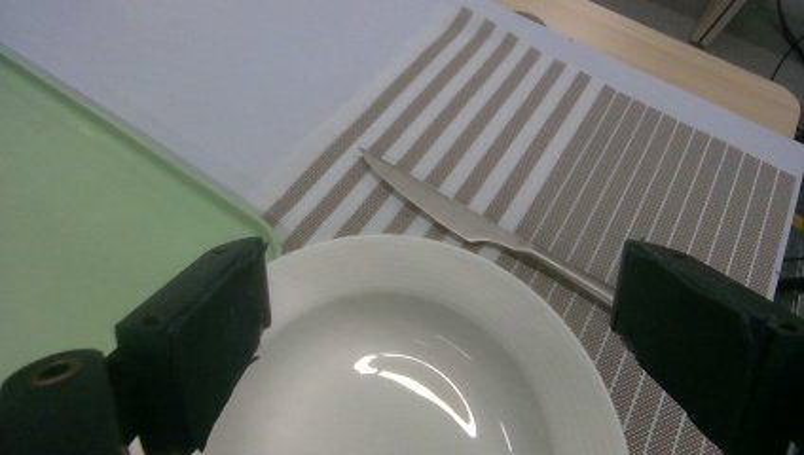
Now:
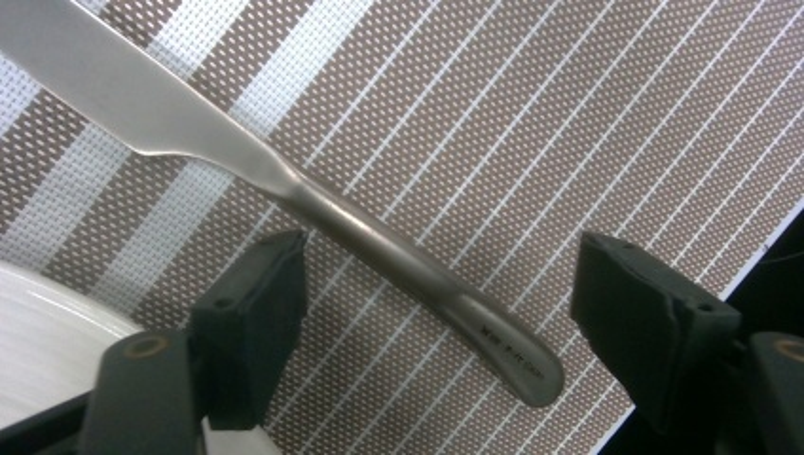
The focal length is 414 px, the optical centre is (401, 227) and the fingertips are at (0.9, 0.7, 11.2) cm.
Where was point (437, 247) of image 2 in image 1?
[616, 281]
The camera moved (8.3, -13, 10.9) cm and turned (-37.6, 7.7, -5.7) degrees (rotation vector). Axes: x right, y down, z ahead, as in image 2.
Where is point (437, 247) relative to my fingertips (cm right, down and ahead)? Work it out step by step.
Match in image 1: (616, 281)
Lens distortion: small
Without the rotation = (616, 281) rotated by (37.6, -7.7, 5.7) degrees = (577, 14)
Parallax in y = 14 − 247 = -233 px
Pixels from centre = 14 − 227 = -213 px
Depth = (focal length × move down − pixels from centre × move ahead) / parallax = (414 × (-13) − (-213) × 10.9) / (-233) = (-5382 − (-2321.7)) / (-233) = -3060.3 / (-233) = 13.1 cm
Right of the camera = (x − centre x) × depth / focal length = (437 − 401) × 13.1 / 414 = 1.1 cm
Down from the camera = (y − centre y) × depth / focal length = (247 − 227) × 13.1 / 414 = 0.6 cm
Offset = (right, down, depth) − fingertips = (1.1, 0.6, 13.1) − (0.9, 0.7, 11.2) = (0.2, -0.1, 1.9) cm
Would closing now pinch that exact spot? no
